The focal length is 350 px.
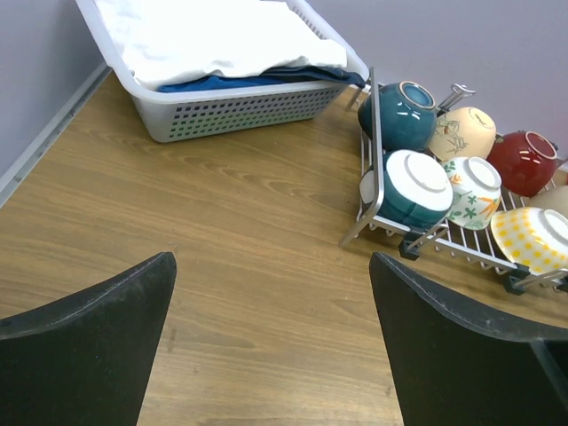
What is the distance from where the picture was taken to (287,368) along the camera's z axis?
1.113 ft

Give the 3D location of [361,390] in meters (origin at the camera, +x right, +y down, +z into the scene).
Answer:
(0.077, 0.176, 0.351)

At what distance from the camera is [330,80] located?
442 mm

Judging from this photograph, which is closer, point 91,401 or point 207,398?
point 91,401

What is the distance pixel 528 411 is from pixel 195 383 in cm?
30.1

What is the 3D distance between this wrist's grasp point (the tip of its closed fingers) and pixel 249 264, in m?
0.247

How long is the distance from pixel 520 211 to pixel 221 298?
0.417 meters

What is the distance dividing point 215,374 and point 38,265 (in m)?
0.193

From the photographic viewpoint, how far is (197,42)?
1.271 ft

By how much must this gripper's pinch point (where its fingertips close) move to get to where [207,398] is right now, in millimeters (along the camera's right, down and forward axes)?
(-63, 140, 155)

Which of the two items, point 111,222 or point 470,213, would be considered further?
point 470,213

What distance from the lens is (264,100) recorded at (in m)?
0.442

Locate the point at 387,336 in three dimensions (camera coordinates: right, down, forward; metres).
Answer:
(0.037, 0.044, 0.127)

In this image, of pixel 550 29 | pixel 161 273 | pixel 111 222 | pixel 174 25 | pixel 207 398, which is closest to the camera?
pixel 161 273

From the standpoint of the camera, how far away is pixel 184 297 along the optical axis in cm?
34.7

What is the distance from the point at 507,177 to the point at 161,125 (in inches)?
21.01

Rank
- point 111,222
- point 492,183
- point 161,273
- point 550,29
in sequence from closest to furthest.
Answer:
point 161,273, point 111,222, point 492,183, point 550,29

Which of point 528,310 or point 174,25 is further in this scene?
point 528,310

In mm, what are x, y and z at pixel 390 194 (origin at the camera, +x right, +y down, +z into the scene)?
(121, -26, 402)

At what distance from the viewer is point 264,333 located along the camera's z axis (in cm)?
35.3

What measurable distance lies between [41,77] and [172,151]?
0.181 m

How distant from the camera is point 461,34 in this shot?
61.7cm

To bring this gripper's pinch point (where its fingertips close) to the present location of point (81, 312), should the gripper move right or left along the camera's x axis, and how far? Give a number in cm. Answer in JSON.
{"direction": "left", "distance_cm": 4.4}

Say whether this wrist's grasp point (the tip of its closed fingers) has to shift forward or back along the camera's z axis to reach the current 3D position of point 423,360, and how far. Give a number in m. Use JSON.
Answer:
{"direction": "back", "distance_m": 0.056}

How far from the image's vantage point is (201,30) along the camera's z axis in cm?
40.4

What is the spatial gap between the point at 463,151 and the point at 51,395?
57.9 cm

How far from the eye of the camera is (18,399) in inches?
2.57
